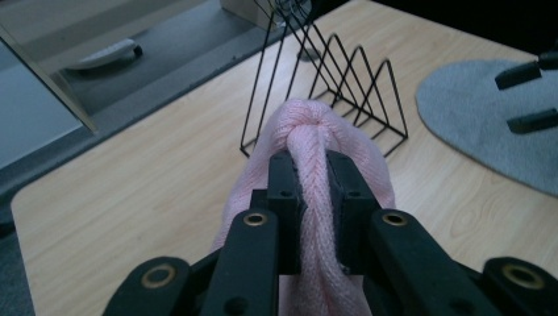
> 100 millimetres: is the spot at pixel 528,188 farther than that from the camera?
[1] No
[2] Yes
2
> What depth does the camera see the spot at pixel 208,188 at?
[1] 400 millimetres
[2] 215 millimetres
1
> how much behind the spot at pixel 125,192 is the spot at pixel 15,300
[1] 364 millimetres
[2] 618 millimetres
2
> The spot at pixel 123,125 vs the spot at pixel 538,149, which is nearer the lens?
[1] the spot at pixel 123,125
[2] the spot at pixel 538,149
2
